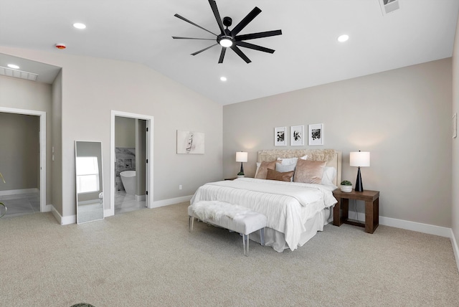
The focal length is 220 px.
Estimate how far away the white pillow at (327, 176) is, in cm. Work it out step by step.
Edge pixels: (328, 166), (328, 185)
True size: about 37.0 cm
Size in the image = 185 - 166 = 19 px
Depth = focal length * true size / size in the image = 220 * 37.0 / 19 = 428.4 cm
